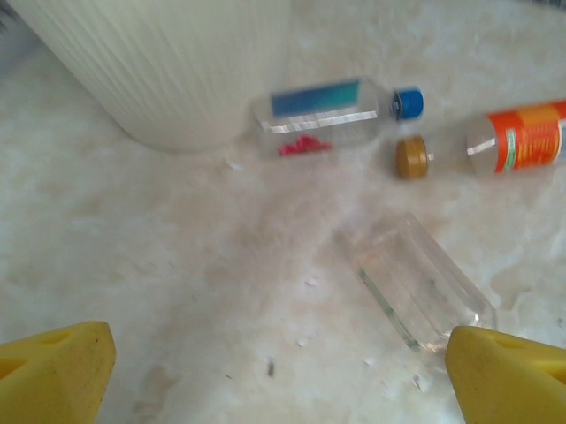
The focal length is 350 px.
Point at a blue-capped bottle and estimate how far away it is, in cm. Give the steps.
Position in the image: (342, 114)
Opposite edges: (256, 129), (422, 100)
Size in the image = sqrt((422 - 256)^2 + (129 - 100)^2) = 169 px
Real size: about 16.0 cm
Depth = focal length * real size / size in the image = 350 * 16.0 / 169 = 33.1 cm
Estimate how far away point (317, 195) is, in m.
0.341
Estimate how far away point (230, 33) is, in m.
0.262
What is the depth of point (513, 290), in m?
0.287
